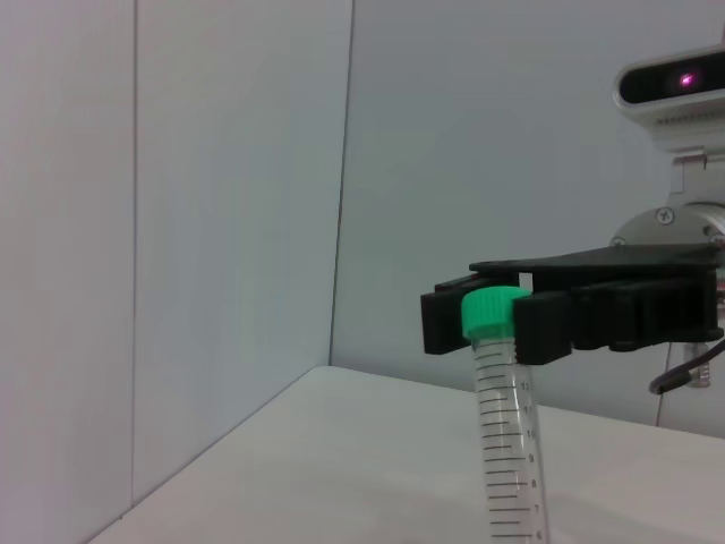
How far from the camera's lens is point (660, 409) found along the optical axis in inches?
30.74

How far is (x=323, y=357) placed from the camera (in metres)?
0.874

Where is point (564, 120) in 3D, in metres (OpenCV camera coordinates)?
(0.229, -0.169, 0.760)

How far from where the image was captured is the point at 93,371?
18.23 inches

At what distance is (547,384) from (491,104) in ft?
1.091

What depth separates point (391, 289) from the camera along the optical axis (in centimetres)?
85.4

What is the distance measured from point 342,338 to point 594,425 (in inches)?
12.43

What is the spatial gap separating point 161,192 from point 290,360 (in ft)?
1.041

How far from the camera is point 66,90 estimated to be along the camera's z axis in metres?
0.407

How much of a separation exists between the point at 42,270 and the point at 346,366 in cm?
52.5

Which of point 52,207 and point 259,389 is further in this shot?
point 259,389

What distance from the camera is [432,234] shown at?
827 millimetres

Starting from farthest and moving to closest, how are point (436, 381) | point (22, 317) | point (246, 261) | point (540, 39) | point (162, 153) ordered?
point (436, 381), point (540, 39), point (246, 261), point (162, 153), point (22, 317)

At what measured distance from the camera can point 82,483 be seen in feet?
1.536

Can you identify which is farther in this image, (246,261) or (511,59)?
(511,59)

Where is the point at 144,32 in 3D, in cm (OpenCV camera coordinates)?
(-14.1, -16.3, 46.6)

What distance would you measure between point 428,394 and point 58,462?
448mm

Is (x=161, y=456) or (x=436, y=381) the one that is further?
(x=436, y=381)

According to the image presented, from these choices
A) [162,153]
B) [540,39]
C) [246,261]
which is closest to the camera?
[162,153]

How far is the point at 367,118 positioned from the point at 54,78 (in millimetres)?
479

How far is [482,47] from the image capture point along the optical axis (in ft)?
2.549

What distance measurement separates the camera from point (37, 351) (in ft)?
1.357

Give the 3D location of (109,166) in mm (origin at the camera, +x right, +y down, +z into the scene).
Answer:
(-159, -71, 450)
